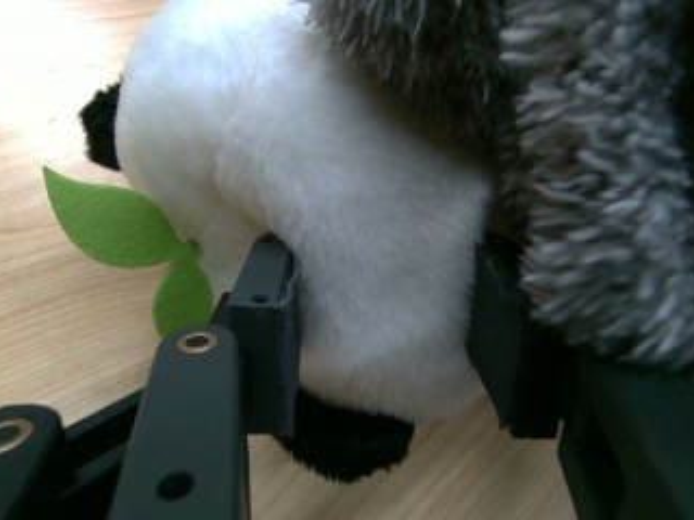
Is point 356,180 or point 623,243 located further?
point 356,180

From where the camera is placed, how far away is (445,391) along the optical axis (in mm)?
97

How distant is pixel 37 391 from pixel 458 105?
13.9 cm

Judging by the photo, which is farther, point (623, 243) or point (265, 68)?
point (265, 68)

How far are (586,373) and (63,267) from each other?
0.161m

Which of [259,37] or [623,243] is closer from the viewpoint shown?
[623,243]

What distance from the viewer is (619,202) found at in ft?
0.228

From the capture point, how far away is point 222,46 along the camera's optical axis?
98mm

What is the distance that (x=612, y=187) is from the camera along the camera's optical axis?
70 millimetres

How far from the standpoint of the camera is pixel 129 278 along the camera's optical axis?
162 millimetres

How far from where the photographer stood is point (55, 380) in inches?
5.41

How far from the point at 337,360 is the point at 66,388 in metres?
0.095

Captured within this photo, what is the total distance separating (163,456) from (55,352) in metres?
0.116

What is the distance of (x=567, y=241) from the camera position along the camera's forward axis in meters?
0.073

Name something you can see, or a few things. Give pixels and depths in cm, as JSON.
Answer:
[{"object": "green felt leaf", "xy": [107, 224], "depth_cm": 11.0}]

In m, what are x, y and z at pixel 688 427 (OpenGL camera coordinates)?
(0.038, -0.019, -0.053)

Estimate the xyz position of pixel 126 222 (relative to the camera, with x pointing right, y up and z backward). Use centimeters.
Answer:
(-5.4, 0.9, -11.3)

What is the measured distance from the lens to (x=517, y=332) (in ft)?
0.235
